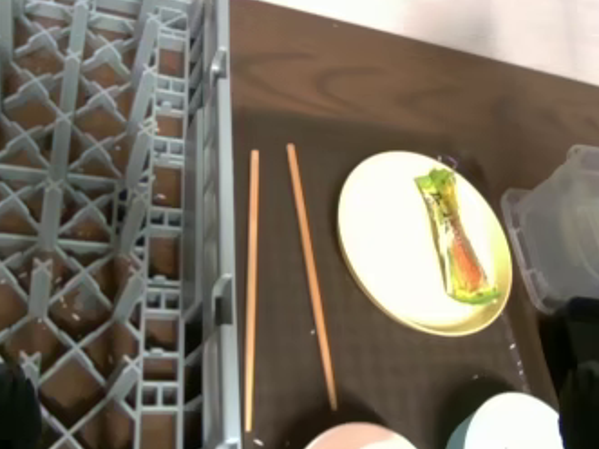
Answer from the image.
Along the tool's pointing axis, how far past the tip is the chopstick at (297, 189)? (Unit: centimetres) Round it.
41 cm

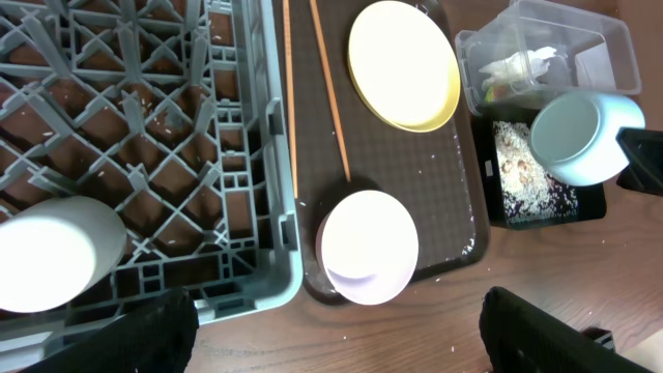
Along the tool's pointing axis, how far past the tip is the small white cup at (63, 238)? (Unit: centimetres) Round it.
9 cm

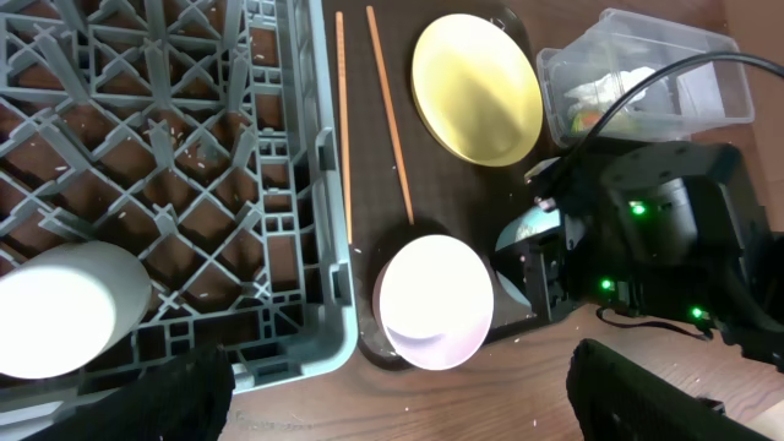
Along the tool's pointing axis, how far past the tip is the yellow plate at (478, 98)? (Unit: centimetres) Round it.
42 cm

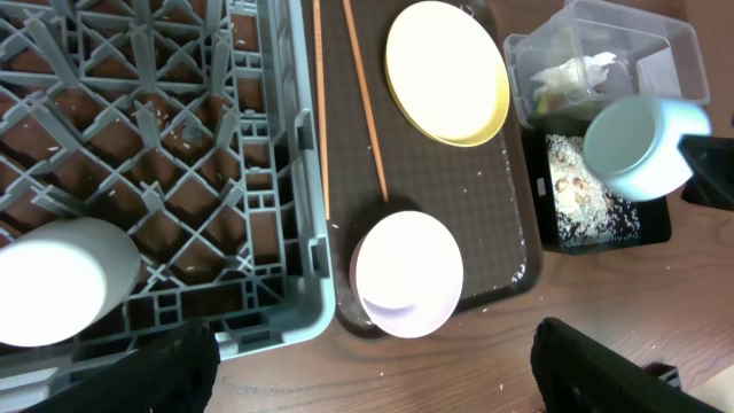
Along the tool's pointing axis, how far past the tip is the chopstick at (360, 72)? (Unit: centimetres) Round it.
37 cm

